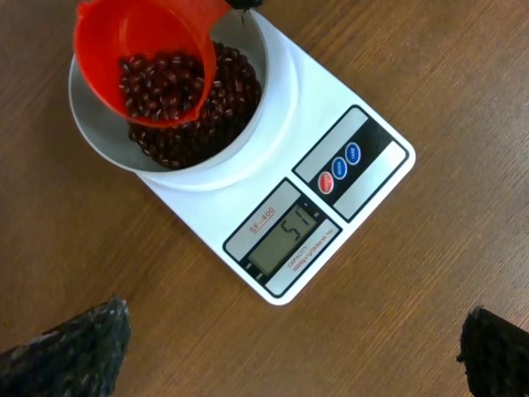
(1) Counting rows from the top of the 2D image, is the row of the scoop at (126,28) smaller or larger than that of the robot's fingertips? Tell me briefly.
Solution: The row number is smaller for the scoop at (126,28).
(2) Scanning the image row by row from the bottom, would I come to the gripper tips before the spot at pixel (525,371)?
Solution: No.
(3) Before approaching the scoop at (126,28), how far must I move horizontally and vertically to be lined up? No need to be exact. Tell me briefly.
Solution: That's 8 cm left and 7 cm up.
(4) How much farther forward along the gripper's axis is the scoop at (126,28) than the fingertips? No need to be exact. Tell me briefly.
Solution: Approximately 10 cm.
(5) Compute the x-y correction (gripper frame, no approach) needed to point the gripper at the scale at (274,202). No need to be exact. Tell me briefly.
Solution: Shift 2 cm left and 4 cm down.
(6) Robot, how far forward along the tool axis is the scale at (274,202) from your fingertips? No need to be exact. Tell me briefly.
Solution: That'd be 16 cm.
